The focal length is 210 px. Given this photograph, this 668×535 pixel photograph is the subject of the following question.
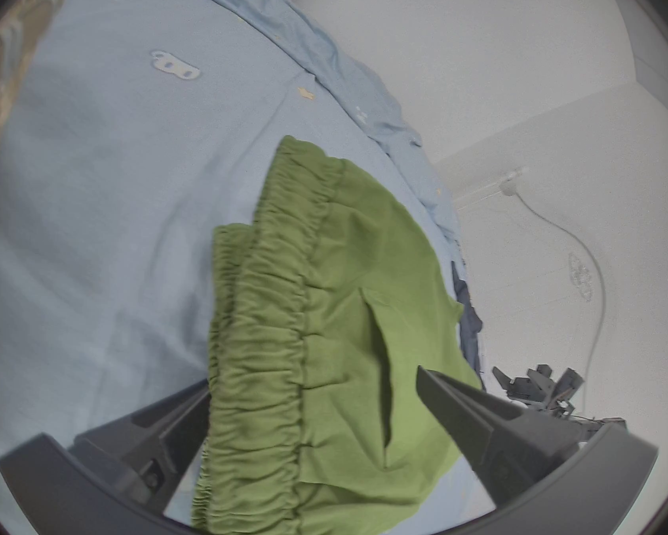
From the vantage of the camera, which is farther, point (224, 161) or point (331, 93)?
point (331, 93)

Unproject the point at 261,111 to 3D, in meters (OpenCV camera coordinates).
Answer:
(-0.065, -0.143, 0.153)

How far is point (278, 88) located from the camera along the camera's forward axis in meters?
0.190

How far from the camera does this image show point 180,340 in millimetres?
68

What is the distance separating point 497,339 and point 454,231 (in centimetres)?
52.7

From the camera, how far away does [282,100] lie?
0.188 meters

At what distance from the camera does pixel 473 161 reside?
1.239 metres

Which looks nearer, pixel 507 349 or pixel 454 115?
pixel 507 349

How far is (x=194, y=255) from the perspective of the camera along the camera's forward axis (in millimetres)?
83

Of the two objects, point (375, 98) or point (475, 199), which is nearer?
point (375, 98)

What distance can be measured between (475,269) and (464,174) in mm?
773

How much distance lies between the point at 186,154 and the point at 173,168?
0.046ft

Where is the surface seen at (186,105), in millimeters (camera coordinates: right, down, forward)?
(-97, -109, 95)

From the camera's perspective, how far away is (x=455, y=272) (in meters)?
0.625

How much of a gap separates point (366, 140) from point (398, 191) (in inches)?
4.75

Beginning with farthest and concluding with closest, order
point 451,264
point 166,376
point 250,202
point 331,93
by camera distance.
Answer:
1. point 451,264
2. point 331,93
3. point 250,202
4. point 166,376

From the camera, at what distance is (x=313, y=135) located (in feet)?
0.687

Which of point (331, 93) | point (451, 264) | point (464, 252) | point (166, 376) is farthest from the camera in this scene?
point (464, 252)

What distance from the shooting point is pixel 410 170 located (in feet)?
1.633

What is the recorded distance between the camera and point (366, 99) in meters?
0.364

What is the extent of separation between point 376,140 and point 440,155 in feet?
4.654

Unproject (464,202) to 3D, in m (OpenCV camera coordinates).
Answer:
(0.808, -0.403, 1.116)

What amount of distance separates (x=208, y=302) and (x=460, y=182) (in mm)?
1639
